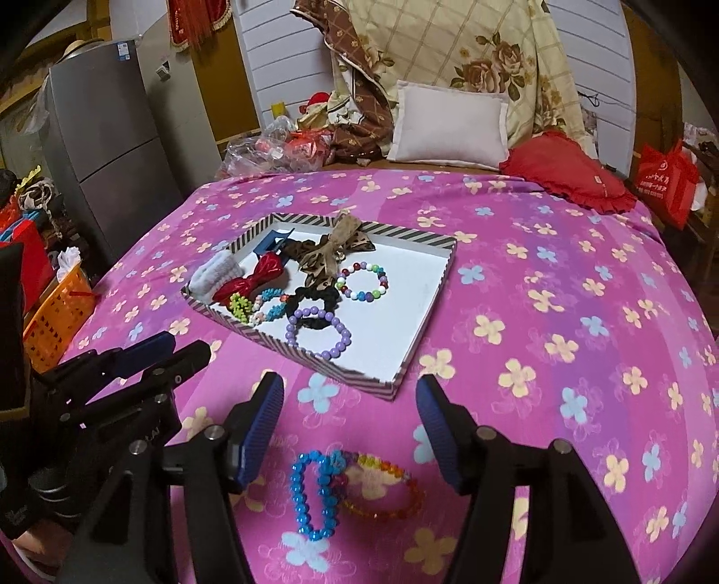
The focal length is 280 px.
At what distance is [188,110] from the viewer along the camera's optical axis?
3.740ft

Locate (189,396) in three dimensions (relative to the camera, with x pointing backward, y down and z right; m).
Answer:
(-0.268, 0.103, -0.181)

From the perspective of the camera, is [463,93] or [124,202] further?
[124,202]

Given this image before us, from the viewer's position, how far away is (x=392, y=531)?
6.01 inches

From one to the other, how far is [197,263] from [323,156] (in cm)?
63.8

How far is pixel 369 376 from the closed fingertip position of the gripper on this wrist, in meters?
0.089

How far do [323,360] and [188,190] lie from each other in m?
1.911

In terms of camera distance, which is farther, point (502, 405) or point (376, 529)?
point (502, 405)

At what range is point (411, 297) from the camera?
32.0 cm

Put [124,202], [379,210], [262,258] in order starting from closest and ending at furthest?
[262,258]
[379,210]
[124,202]

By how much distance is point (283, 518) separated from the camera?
17.0 centimetres

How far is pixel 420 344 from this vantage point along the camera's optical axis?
0.273 m

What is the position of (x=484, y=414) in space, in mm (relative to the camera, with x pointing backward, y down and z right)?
(-207, 94, 121)

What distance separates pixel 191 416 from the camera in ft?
0.819

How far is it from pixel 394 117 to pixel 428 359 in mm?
950

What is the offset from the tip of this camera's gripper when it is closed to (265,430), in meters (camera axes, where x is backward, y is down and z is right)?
(0.037, 0.009, -0.031)

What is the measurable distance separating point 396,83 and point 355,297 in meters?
0.974

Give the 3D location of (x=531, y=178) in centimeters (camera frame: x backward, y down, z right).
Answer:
(-53.6, -33.6, 47.9)

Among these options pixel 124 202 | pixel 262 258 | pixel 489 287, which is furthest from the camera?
pixel 124 202

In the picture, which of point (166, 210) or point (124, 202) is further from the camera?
point (166, 210)

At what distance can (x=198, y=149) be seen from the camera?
4.387 feet

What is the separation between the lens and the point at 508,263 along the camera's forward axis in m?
0.338

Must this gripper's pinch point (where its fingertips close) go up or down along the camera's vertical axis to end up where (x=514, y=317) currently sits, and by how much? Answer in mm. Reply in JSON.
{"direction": "up", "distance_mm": 25}

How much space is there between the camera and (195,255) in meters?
0.512

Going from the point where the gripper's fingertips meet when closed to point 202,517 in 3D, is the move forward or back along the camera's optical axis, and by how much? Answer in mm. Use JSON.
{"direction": "back", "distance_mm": 85}

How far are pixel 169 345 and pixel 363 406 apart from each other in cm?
17.2

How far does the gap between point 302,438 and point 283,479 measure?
0.136ft
